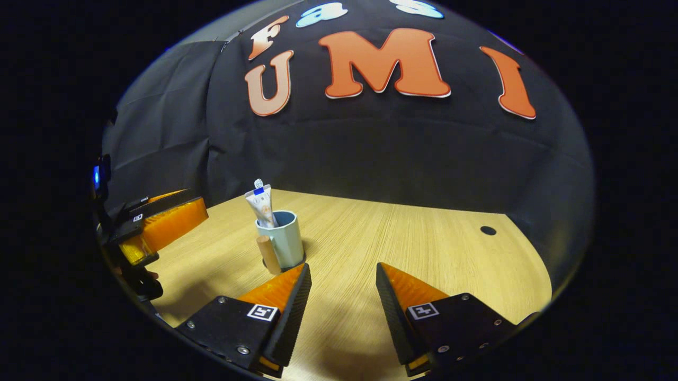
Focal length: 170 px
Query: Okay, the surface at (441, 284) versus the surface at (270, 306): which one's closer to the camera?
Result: the surface at (270, 306)
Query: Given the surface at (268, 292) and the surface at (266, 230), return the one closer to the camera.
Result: the surface at (268, 292)
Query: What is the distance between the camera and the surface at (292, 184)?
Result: 70.6cm
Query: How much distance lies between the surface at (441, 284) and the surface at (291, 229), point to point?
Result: 29.1cm
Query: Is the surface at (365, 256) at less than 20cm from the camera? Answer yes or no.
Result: no
